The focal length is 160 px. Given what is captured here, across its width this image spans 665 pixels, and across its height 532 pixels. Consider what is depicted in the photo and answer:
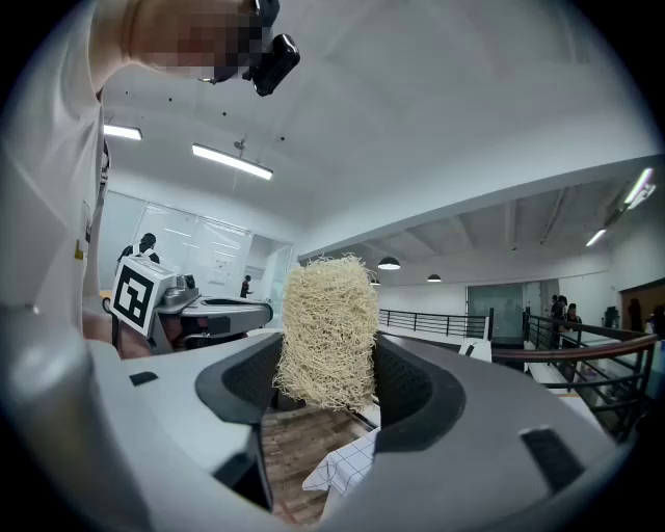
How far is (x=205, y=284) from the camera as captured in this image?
97.79 inches

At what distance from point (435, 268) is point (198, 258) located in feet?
26.566

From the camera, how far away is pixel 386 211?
5.963 ft

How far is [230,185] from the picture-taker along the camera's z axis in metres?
2.749

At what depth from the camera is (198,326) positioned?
132mm

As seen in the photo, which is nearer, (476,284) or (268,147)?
(268,147)

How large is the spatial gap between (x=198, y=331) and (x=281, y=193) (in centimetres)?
379.0

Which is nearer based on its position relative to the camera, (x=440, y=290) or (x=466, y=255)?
(x=466, y=255)

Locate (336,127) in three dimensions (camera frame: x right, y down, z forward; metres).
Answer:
(0.094, -2.153, 2.060)

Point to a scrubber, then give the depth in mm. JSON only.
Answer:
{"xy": [326, 322], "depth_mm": 80}

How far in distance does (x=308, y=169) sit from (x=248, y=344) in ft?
11.526

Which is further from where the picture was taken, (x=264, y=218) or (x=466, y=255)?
(x=466, y=255)

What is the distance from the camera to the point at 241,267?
9.538ft

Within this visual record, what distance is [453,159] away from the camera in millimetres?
1174

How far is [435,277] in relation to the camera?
5204mm

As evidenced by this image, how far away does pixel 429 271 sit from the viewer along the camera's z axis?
644.9 centimetres

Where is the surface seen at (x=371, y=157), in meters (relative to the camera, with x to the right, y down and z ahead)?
(0.671, -1.706, 2.247)

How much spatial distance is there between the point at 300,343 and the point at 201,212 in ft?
11.665
